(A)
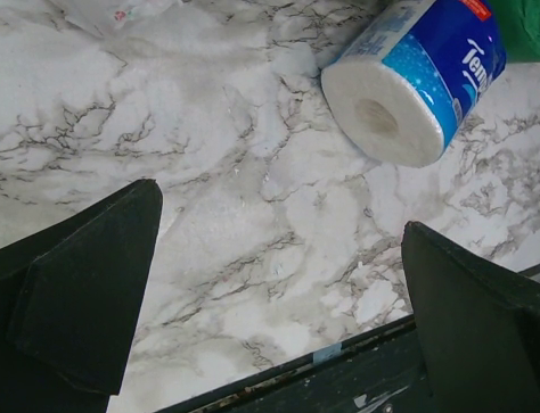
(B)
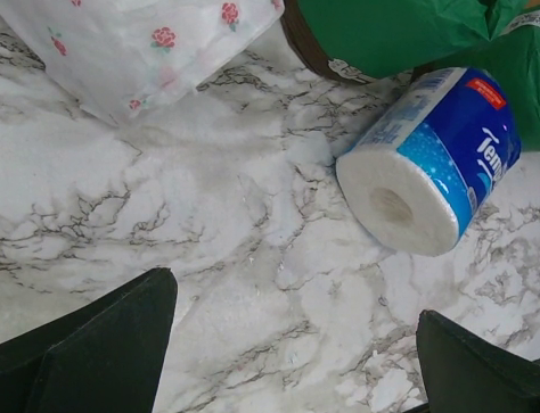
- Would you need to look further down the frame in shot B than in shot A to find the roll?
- yes
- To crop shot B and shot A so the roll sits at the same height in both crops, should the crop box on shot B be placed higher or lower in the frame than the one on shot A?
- lower
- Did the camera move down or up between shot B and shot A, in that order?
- down
